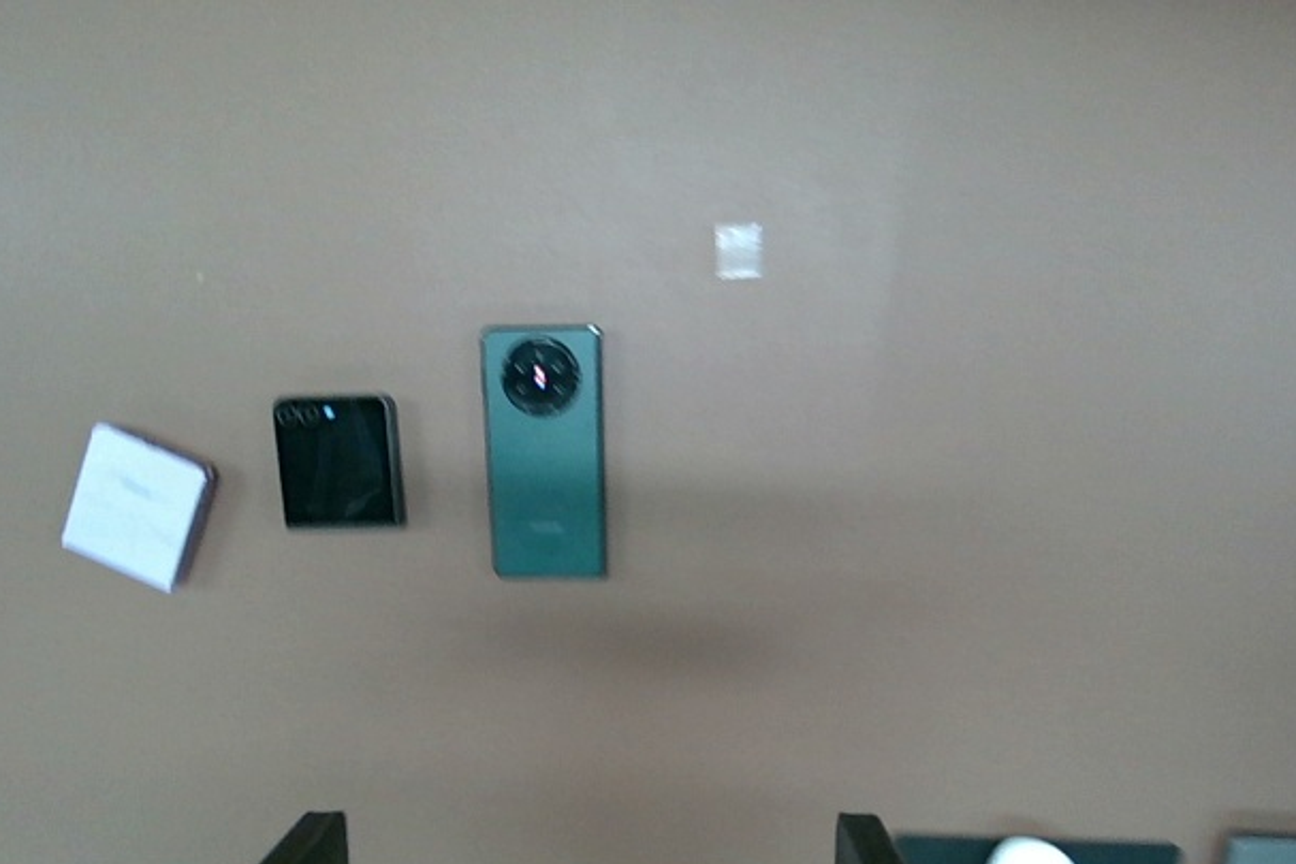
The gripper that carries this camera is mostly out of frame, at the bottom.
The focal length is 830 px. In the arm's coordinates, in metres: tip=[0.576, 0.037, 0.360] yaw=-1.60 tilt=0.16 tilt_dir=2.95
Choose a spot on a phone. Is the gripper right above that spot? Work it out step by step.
Phone: pixel (336, 438)
Where the gripper would land: (643, 479)
Offset right in the image ≈ -0.187 m
Offset up in the image ≈ 0.030 m
Image right, in the arm's axes = (cos(yaw), sin(yaw)) = (cos(-1.60), sin(-1.60)) = (-0.029, -1.000)
Image up, in the arm's axes = (-sin(yaw), cos(yaw)) = (1.000, -0.029)
Move = offset right × image right + offset up × image up = -0.187 × (-0.029, -1.000) + 0.030 × (1.000, -0.029) = (0.035, 0.186) m
Target = tip + move = (0.576, 0.037) + (0.035, 0.186) = (0.611, 0.223) m
Distance to move = √(0.035² + 0.186²) = 0.189 m
Lined up (within 0.02 m)? 0.189 ≥ 0.02, so no
